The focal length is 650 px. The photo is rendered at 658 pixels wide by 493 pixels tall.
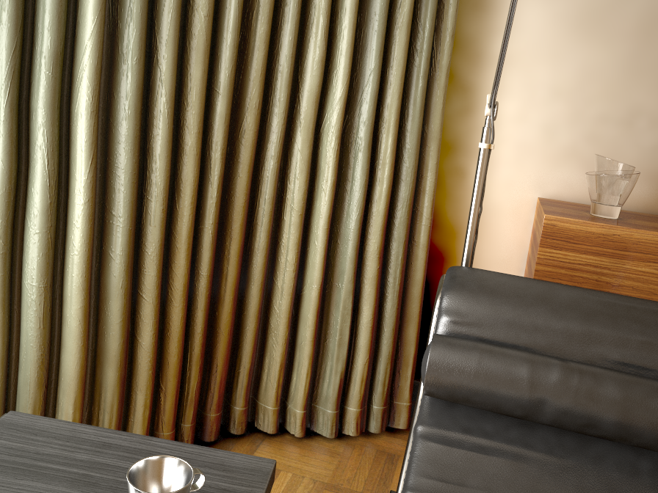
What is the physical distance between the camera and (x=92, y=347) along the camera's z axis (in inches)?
72.0

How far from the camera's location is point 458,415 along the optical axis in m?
1.40

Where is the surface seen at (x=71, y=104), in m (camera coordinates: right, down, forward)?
(-0.65, -0.36, 1.61)

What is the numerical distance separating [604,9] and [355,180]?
1.05 m

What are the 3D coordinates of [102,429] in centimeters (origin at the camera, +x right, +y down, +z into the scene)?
(-42, 34, 122)

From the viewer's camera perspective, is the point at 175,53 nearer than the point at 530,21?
Yes

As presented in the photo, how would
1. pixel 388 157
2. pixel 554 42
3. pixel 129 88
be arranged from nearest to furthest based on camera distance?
pixel 129 88
pixel 388 157
pixel 554 42

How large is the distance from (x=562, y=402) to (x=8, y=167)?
135 cm

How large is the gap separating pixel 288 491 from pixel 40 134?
1239 millimetres

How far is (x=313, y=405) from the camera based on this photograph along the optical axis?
2290mm

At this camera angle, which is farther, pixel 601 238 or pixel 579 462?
pixel 601 238

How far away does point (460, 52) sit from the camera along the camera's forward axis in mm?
2345

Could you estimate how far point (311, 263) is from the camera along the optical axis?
2136 mm

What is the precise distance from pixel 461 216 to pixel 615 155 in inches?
22.6

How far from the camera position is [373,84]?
2029 mm

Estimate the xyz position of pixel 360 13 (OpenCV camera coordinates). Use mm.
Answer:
(102, -739, 2007)

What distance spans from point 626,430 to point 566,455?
132mm

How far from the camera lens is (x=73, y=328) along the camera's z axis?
1.72 m

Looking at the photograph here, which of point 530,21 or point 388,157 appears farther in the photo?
point 530,21

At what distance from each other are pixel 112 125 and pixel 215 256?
54 centimetres

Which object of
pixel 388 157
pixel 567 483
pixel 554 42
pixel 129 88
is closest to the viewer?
pixel 567 483

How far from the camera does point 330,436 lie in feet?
7.45

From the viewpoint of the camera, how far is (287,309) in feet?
7.03
